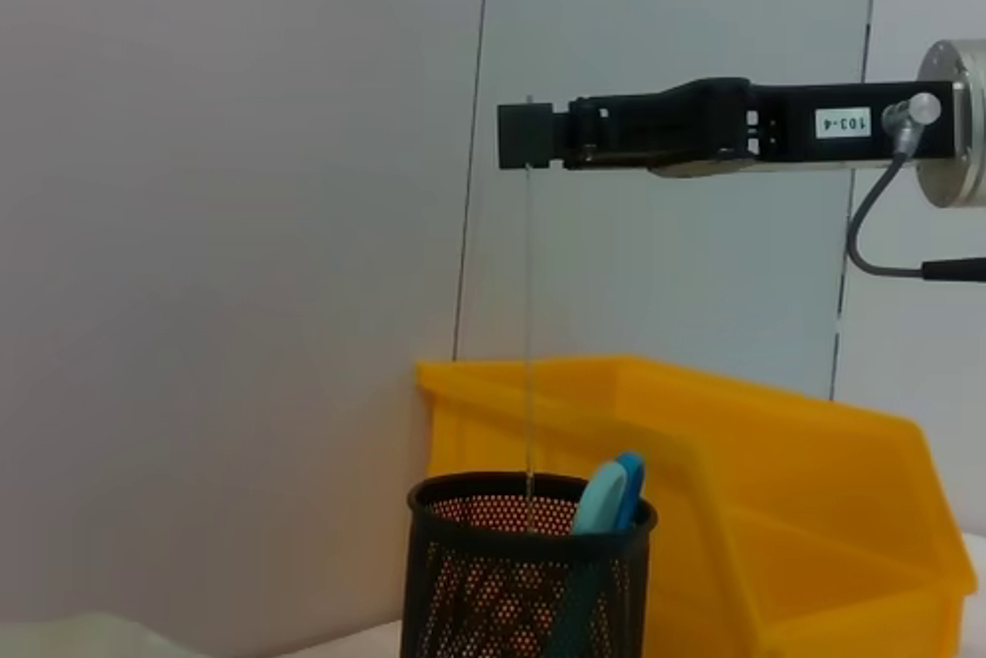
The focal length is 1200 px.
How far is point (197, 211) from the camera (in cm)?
47.7
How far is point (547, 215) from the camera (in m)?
0.637
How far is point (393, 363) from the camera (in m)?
0.563
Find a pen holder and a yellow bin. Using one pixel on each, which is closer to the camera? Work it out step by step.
Pen holder: pixel (525, 613), depth ≈ 36.4 cm
Yellow bin: pixel (812, 569), depth ≈ 54.7 cm
Depths: 36.4 < 54.7
Closer: pen holder
